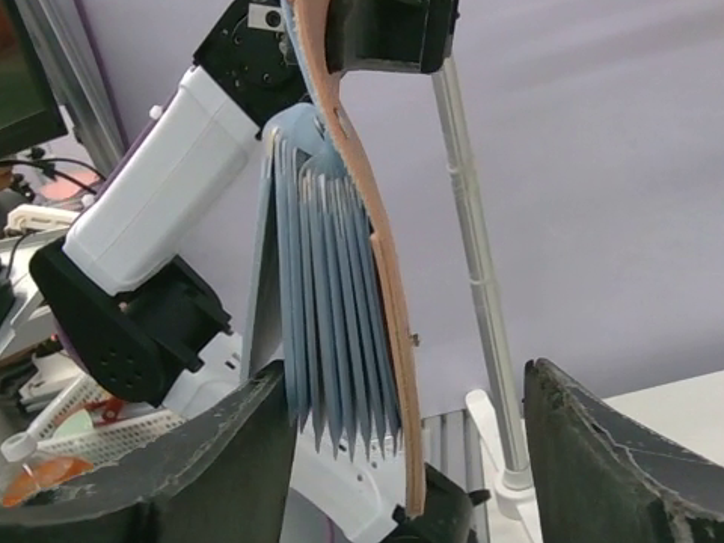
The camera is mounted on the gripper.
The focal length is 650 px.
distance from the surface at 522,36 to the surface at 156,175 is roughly 41.9 cm
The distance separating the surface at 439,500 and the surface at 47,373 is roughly 105.8 cm.
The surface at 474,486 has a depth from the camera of 70.1 cm.
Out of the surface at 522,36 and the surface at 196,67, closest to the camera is the surface at 196,67.
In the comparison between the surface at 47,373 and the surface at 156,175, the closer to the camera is the surface at 156,175.
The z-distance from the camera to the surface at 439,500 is 50.7 cm.
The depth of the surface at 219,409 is 11.1 cm.
